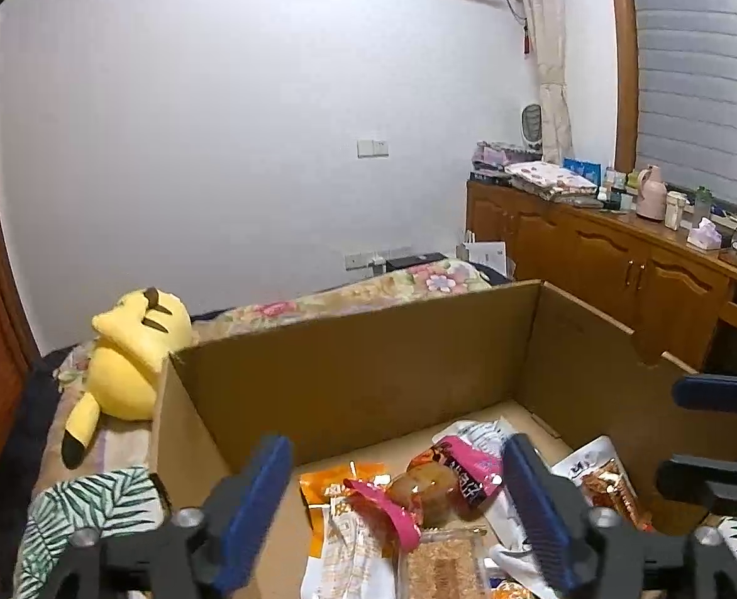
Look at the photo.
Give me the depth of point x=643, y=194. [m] 1.322
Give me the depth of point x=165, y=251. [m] 1.681
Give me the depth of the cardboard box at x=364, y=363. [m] 0.278
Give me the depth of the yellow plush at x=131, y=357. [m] 0.668
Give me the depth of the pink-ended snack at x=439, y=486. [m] 0.230
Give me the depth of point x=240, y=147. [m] 1.651
